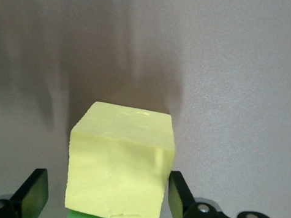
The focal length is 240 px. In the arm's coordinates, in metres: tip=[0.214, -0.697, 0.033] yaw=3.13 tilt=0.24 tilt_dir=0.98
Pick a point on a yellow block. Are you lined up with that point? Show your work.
Yellow block: at (121, 170)
Spot straight below the gripper: (108, 185)
Error right in the image ≈ 0.013 m
Error up in the image ≈ 0.025 m
Image right, in the arm's axes = (cos(yaw), sin(yaw)) = (cos(3.13), sin(3.13)) = (-1.000, 0.012)
Image up, in the arm's axes = (-sin(yaw), cos(yaw)) = (-0.012, -1.000)
Move = error right × image right + error up × image up = 0.013 × (-1.000, 0.012) + 0.025 × (-0.012, -1.000) = (-0.013, -0.025) m
Target = tip + move = (0.214, -0.697) + (-0.013, -0.025) = (0.201, -0.722) m
Distance to move = √((-0.013)² + (-0.025)²) = 0.028 m
Lined up (within 0.02 m)? 0.028 ≥ 0.02, so no
